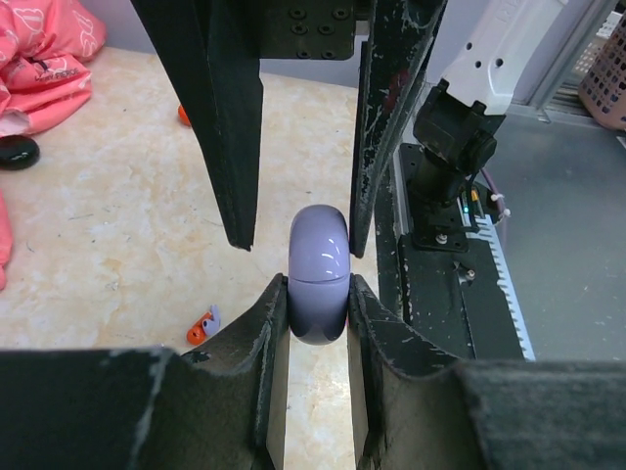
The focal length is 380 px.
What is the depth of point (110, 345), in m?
0.332
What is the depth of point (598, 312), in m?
0.434
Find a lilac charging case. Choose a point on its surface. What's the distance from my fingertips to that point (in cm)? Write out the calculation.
Where the fingertips would meet: at (320, 285), depth ≈ 14.9 cm
Lilac charging case: at (318, 283), depth ≈ 11.7 cm
Ahead = object depth - fingertip depth = 11.7 - 14.9 = -3.2 cm
Right of the fingertips ≈ -0.1 cm
Down from the fingertips ≈ -0.5 cm
Distance = √(ahead² + right² + down²) = √((-3.2)² + (-0.1)² + (-0.5)²) = 3.2 cm
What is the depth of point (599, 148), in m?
0.665
